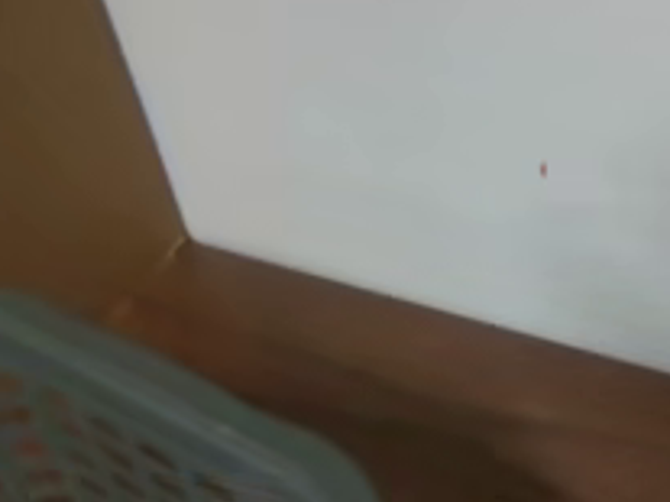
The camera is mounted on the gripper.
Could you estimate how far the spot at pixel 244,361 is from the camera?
About 0.858 meters from the camera.
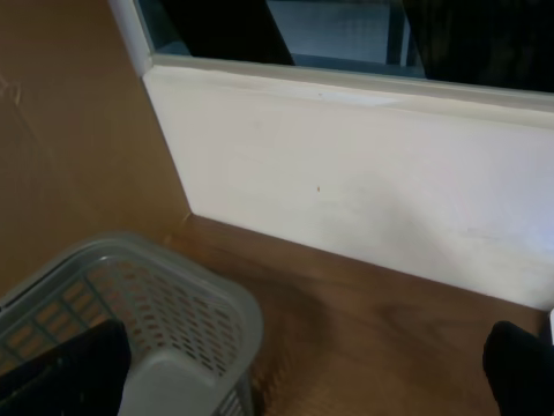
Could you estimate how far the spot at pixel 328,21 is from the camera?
About 0.541 meters from the camera.
